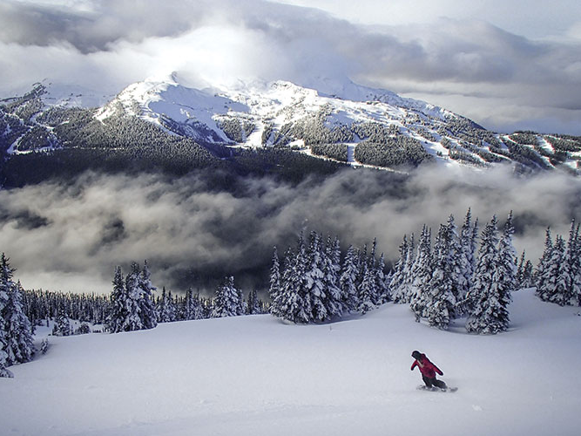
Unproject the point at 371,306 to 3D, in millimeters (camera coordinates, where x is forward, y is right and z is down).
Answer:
(58686, 13013, 14248)

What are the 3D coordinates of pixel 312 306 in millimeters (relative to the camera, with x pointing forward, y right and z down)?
(48349, 2876, 11778)

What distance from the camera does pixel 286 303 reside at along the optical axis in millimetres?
48432

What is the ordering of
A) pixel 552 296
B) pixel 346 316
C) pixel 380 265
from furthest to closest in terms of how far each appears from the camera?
pixel 380 265
pixel 346 316
pixel 552 296

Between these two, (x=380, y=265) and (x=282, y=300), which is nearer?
(x=282, y=300)

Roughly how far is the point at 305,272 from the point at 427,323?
16038 millimetres

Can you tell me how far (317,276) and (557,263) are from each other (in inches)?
1247

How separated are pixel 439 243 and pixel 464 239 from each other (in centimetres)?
1023

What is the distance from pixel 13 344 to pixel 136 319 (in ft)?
54.1

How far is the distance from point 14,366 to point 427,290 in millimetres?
39244

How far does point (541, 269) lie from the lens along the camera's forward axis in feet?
207

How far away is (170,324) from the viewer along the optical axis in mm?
43640

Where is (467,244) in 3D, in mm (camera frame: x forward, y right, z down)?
(49917, 24053, 3631)

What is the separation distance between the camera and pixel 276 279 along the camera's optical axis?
6259cm

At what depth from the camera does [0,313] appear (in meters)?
32.3

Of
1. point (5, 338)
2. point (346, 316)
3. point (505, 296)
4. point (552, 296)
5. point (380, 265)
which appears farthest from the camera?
point (380, 265)

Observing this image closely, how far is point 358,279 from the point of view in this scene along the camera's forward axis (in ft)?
213

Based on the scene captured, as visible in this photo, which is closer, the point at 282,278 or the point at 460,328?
the point at 460,328

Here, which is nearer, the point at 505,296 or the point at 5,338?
the point at 5,338

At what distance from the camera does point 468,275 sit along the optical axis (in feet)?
152

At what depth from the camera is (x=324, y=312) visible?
4823 cm

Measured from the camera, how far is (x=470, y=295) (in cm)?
3938

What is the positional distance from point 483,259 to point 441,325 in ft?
27.9
